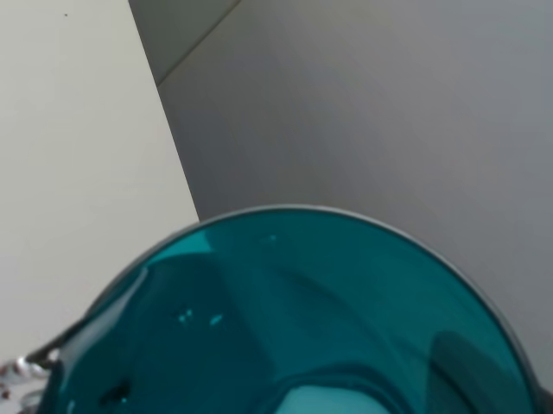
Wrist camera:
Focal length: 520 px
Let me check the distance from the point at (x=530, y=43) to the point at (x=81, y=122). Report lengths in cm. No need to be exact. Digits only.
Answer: 26
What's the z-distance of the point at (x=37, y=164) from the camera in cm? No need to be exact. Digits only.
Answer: 26
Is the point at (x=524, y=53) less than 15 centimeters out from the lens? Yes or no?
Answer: no
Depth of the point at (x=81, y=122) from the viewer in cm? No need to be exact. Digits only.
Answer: 28
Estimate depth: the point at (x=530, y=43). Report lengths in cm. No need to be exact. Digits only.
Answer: 31
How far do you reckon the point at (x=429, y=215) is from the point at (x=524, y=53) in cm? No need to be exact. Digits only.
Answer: 12
